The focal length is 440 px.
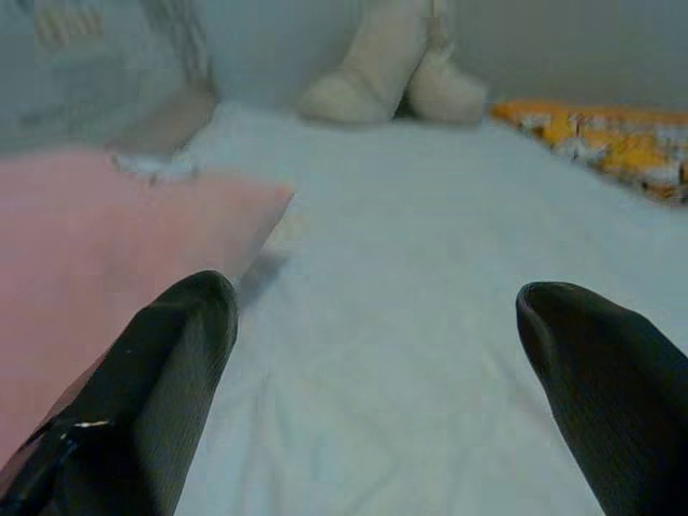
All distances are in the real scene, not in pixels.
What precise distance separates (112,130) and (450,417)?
23.44 inches

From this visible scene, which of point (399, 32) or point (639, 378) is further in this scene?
point (399, 32)

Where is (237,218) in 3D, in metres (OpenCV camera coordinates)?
(-0.082, -0.027, 0.336)

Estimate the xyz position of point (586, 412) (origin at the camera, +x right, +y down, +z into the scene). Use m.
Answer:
(0.043, 0.028, 0.077)

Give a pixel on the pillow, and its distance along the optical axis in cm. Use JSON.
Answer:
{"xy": [98, 247], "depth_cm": 26.0}

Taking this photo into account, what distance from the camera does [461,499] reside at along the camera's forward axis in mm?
245

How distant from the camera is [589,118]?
115.8cm

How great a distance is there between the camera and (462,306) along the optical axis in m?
0.415

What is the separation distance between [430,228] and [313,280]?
201 mm

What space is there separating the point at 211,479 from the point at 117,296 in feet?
0.369

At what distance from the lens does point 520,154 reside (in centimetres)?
88.7

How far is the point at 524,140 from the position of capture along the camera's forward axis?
98.1cm

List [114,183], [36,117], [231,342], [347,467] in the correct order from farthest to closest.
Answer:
[36,117] → [114,183] → [347,467] → [231,342]

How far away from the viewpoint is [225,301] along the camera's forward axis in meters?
0.096

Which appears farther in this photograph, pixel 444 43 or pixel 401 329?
pixel 444 43

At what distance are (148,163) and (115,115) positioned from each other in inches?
14.34

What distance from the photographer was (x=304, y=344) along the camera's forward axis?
34.3cm

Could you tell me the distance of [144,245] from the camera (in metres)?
0.273
